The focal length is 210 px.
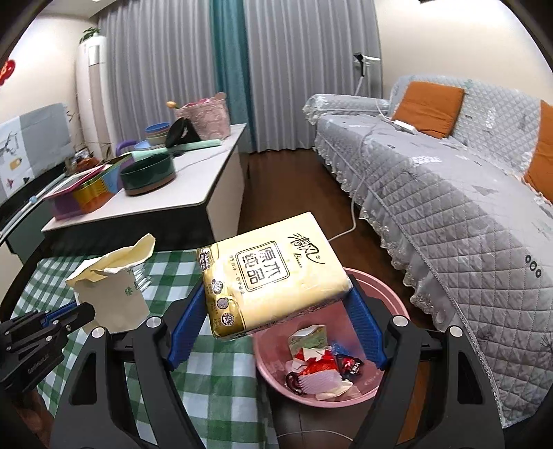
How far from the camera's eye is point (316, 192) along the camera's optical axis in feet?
4.165

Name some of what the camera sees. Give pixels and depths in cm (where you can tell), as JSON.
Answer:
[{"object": "pink basin", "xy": [390, 304]}, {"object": "yellow soft tissue pack", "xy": [273, 273], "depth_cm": 10.1}]

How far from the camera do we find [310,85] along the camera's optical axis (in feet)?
5.712

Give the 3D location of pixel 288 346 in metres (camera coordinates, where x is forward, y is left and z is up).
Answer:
(0.436, -0.029, -0.279)

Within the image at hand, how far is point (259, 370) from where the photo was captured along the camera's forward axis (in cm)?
22.7

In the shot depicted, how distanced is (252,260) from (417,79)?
5.650 ft

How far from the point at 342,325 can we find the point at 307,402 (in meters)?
0.259

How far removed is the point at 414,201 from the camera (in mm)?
499

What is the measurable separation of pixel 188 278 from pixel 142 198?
207mm

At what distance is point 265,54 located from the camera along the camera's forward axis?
5.053 feet

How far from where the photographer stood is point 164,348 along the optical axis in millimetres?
59

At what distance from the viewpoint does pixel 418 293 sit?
0.481m

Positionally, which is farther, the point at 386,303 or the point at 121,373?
the point at 386,303

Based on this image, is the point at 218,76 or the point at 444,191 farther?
the point at 218,76

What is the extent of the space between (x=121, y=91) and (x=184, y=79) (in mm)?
778

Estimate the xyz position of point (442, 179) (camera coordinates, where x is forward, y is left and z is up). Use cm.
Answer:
(38.5, -39.9, 11.3)

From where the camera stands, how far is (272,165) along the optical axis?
175.1cm

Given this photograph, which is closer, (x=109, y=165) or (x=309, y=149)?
(x=109, y=165)
